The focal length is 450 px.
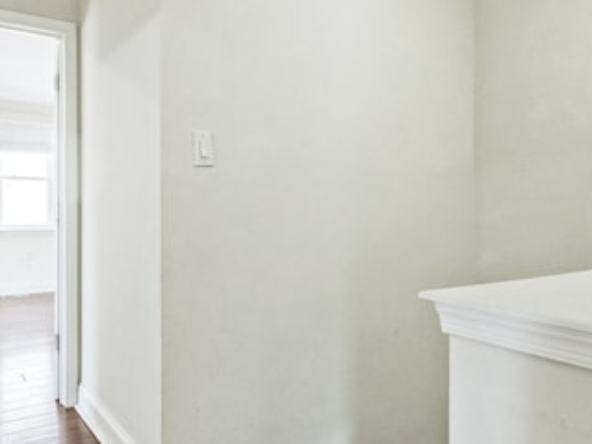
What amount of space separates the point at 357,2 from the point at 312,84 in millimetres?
510

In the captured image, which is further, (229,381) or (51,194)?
(51,194)

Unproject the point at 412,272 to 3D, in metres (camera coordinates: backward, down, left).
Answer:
(-2.46, 0.25, -0.53)

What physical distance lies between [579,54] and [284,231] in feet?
5.52

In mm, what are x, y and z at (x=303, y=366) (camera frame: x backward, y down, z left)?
(-1926, 591, 0)

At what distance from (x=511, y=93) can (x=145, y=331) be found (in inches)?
88.5

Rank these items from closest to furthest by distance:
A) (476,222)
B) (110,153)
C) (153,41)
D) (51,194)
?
1. (153,41)
2. (110,153)
3. (476,222)
4. (51,194)

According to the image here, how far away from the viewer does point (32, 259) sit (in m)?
5.24

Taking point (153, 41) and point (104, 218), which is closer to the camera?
point (153, 41)

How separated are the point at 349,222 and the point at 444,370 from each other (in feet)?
3.42

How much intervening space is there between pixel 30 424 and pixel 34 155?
4314 mm

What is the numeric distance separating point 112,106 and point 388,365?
5.73 ft

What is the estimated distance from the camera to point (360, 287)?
2.17 metres

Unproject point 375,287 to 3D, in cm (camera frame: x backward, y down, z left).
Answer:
(-224, 30, -33)

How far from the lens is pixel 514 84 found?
8.85ft

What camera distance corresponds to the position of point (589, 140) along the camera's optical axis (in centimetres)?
249

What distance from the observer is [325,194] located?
203cm

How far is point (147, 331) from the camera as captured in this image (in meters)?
1.61

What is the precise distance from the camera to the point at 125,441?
175 centimetres

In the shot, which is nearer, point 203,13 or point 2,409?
point 203,13

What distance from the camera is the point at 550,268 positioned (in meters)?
2.63

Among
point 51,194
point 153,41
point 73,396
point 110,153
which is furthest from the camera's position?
point 51,194

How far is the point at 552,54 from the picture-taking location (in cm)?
257
